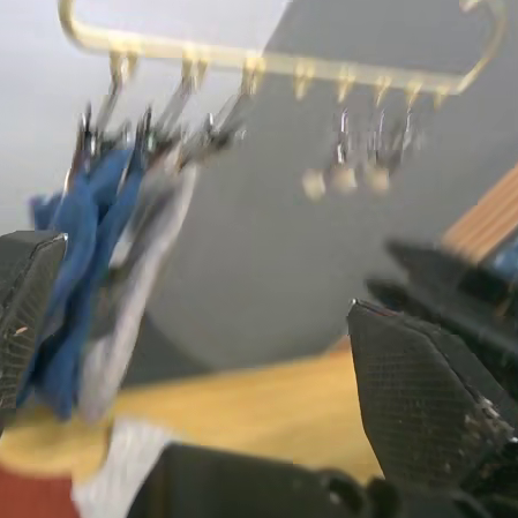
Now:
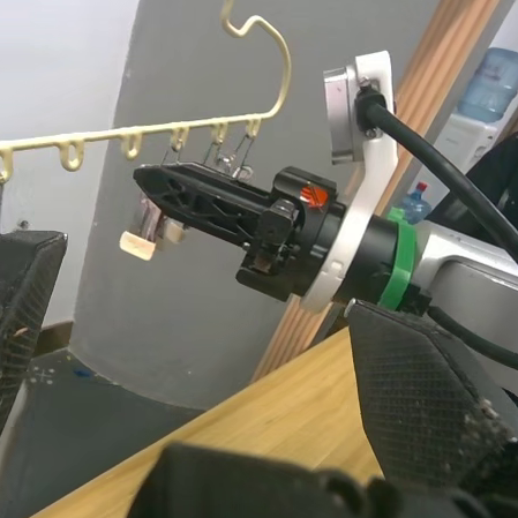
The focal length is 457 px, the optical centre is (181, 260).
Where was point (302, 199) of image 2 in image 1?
moved
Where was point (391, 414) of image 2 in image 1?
on the gripper
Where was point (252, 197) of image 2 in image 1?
moved
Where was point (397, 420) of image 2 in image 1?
on the gripper
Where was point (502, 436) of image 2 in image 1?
on the gripper
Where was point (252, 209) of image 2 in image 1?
moved
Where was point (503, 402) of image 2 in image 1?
on the gripper
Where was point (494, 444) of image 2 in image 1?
on the gripper
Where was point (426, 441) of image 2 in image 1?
on the gripper
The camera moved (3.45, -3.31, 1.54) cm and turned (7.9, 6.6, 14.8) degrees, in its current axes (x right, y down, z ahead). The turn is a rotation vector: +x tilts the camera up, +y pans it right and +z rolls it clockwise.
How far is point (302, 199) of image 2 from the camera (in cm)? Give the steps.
In image 1: it moved, so can't triangulate
Estimated depth ≈ 21.3 cm
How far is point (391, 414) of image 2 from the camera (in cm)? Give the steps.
In image 1: it moves with the camera, so can't triangulate
Estimated depth ≈ 8.3 cm
